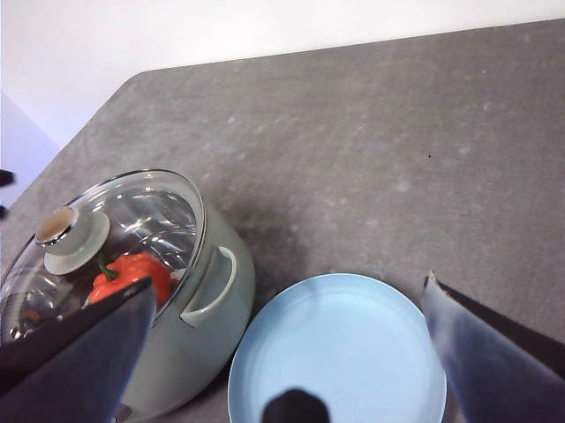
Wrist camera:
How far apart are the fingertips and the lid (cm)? ~27.2 cm
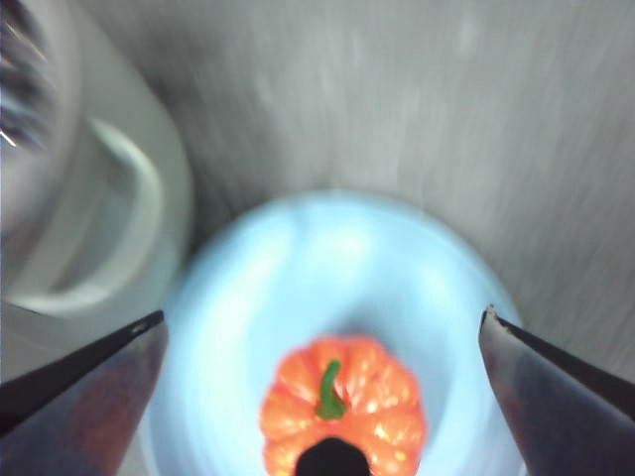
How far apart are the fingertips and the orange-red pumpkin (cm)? ~7.8 cm
